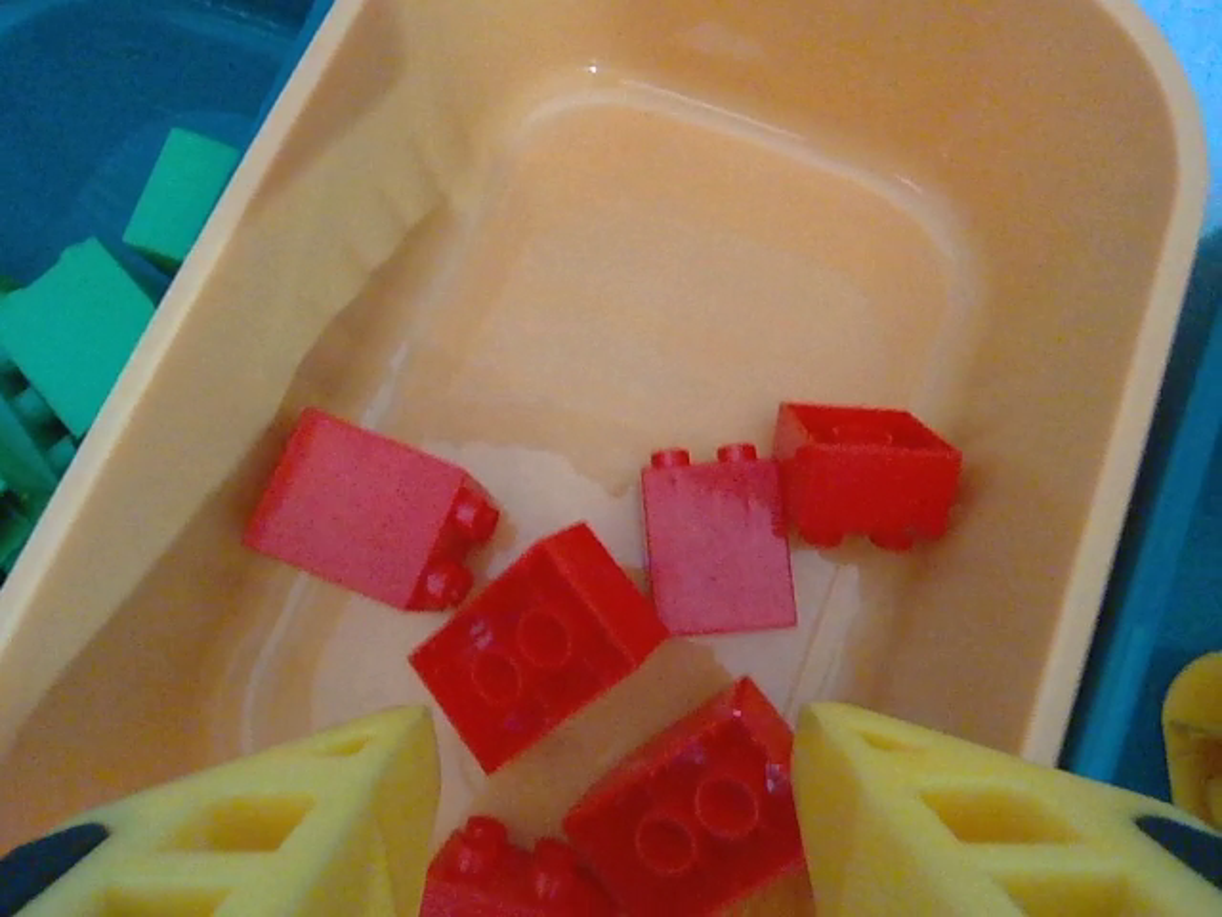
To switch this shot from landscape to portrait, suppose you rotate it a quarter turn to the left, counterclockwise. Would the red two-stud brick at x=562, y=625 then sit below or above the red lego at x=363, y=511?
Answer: Above.
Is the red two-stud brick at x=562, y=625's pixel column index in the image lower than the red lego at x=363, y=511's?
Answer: No.
